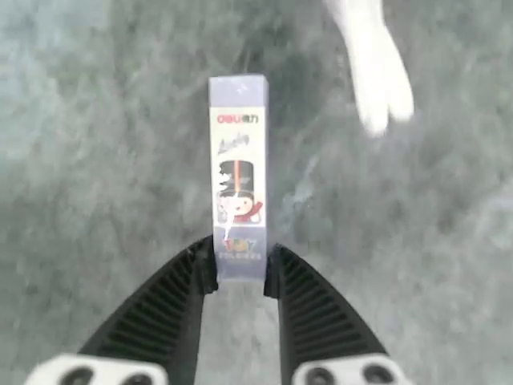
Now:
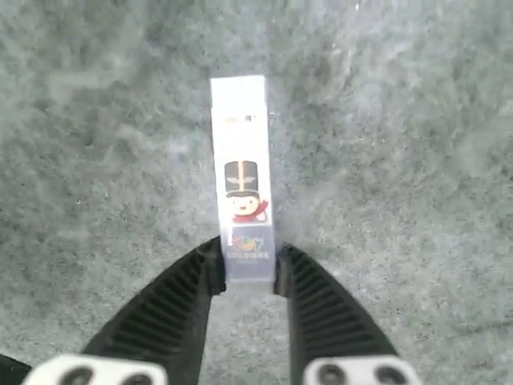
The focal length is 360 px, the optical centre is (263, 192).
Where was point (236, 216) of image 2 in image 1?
moved
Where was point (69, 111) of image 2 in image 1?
[178, 203]
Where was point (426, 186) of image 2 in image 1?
[502, 346]
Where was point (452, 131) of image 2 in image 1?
out of view
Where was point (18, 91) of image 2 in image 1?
[130, 171]
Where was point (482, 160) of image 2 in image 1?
out of view
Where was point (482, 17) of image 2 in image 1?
out of view
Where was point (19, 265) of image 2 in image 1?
[55, 338]
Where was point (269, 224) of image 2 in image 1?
moved
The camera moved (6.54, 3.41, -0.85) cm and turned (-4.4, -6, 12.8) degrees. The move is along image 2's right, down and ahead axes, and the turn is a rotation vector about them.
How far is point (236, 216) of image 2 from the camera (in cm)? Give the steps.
In image 1: it moved, so can't triangulate
Estimated depth ~ 12.2 cm
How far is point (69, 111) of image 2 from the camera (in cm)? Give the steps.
In image 1: (178, 203)
Lens distortion: small
Corrected for the turn = (178, 203) rotated by (4.4, 6, -12.8) degrees = (218, 190)
Shift in x = 218 - 69 = 149 px
Pixels from centre = 218 - 263 = -45 px
Depth = (focal length * move right - pixels from centre * move ahead) / shift = (360 * 6.54 - (-45) * (-0.85)) / 149 = (2354.4 - 38.25) / 149 = 2316.15 / 149 = 15.5 cm
